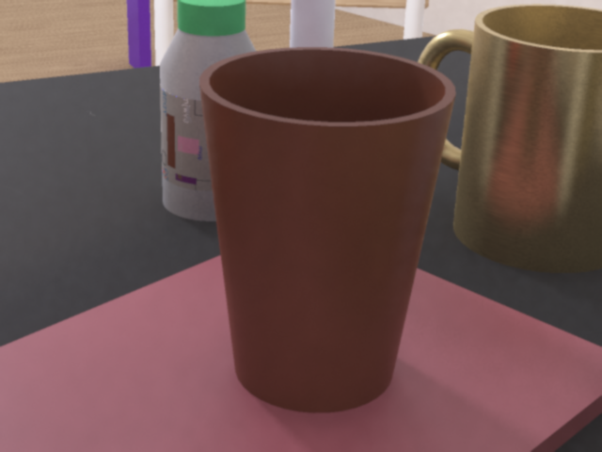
(1) I'd like to know the distance between the cup at column 321, row 213 and the mug at column 530, row 137. Roughly is fine. Tell me briefly.
Solution: Around 0.16 meters.
(2) How far back is the spot at column 366, row 1 relative to the cup at column 321, row 213, as seen by the camera? Roughly is fine. Answer in a sentence.
Solution: It's 1.31 meters farther away.
(3) Which lies at the greater depth: the mug at column 530, row 137 or the spot at column 161, row 347? Answer in a sentence.
Solution: The mug at column 530, row 137 is further.
(4) which is nearer, the spot at column 221, row 309 or the spot at column 533, row 8
Answer in a sentence.
Solution: The spot at column 221, row 309 is nearer.
(5) farther from camera: the spot at column 103, row 52 or the spot at column 134, row 391? Answer in a sentence.
Solution: I'd go with the spot at column 103, row 52.
(6) What is the Euclidean distance between the spot at column 533, row 8 and the spot at column 221, row 309? Roughly is fine. Tell me briefly.
Solution: approx 0.20 meters
(7) For the log: distance between the spot at column 103, row 52 and the spot at column 134, row 391? Roughly is fine. Tell me briefly.
Solution: About 3.22 meters.
(8) Checking: how far is the spot at column 585, row 138 from my camera right now? Roughly is fine. Answer in a sentence.
Solution: That's 0.43 meters.
